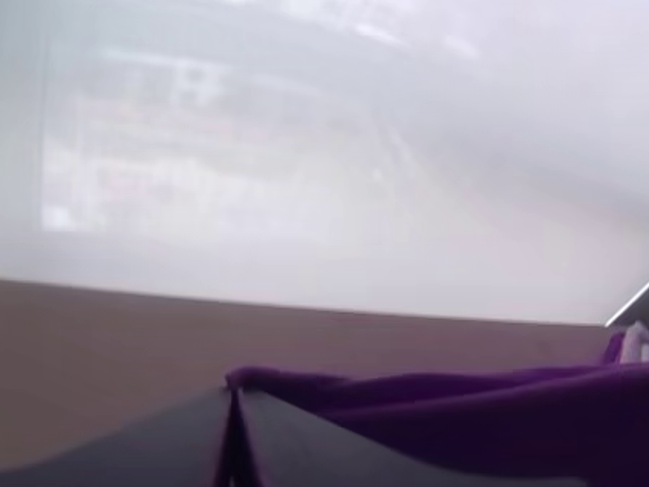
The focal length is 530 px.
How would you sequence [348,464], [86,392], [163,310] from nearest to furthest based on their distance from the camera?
1. [348,464]
2. [86,392]
3. [163,310]

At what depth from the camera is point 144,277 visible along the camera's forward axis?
77.9 centimetres

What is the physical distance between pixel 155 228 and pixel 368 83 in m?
0.353

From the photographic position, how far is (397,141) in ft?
2.287

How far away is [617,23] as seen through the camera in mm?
611

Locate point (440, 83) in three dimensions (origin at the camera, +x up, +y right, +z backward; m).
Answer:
(0.201, 0.151, -0.641)

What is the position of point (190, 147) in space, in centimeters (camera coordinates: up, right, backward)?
(12.0, -16.4, -63.4)

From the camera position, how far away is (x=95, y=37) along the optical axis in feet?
1.634

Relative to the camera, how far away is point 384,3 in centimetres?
54.4

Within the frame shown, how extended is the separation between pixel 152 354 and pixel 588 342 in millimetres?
644

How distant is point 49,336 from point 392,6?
19.45 inches

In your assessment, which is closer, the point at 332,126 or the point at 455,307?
the point at 332,126

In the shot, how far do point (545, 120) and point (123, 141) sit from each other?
585 mm

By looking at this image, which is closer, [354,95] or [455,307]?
[354,95]

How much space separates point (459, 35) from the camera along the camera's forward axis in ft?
1.947

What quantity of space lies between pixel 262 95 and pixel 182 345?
12.08 inches

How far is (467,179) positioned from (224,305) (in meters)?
0.429

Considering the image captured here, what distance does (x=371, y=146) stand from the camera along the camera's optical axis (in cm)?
69.2

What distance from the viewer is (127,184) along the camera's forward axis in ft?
2.134

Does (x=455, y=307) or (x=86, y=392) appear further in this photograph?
(x=455, y=307)

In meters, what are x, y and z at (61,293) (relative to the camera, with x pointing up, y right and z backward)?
(-0.047, -0.248, -0.456)

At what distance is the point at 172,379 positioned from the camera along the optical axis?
445 millimetres

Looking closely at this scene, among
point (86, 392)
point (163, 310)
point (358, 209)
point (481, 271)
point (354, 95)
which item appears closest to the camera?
point (86, 392)
